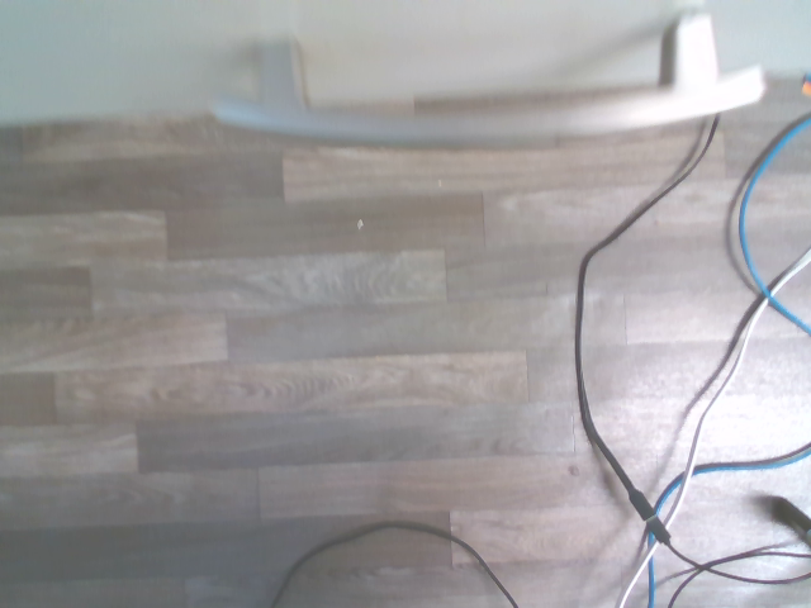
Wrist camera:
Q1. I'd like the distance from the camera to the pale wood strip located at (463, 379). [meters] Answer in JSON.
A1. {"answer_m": 0.962}

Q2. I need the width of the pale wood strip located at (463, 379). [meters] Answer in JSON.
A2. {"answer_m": 0.059}

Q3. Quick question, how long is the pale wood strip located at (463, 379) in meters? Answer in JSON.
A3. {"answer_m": 0.594}

